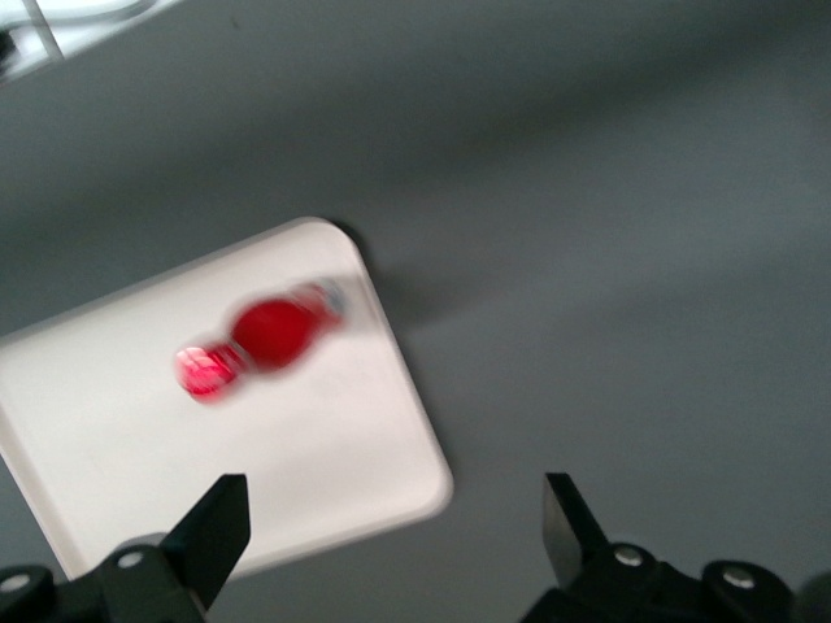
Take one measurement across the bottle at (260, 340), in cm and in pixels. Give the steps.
Real span ~ 4.0 cm
Opposite edges: (245, 309), (275, 369)
Span in the image = sqrt((275 - 245)**2 + (369 - 309)**2) = 67 px
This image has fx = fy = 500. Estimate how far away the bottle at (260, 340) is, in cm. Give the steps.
Depth = focal length * real span / span in the image = 500 * 4.0 / 67 = 29.9 cm
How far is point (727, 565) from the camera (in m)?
0.09
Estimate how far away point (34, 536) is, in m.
0.47
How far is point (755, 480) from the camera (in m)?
0.41
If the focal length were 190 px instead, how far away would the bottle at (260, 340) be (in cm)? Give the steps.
Depth = focal length * real span / span in the image = 190 * 4.0 / 67 = 11.3 cm
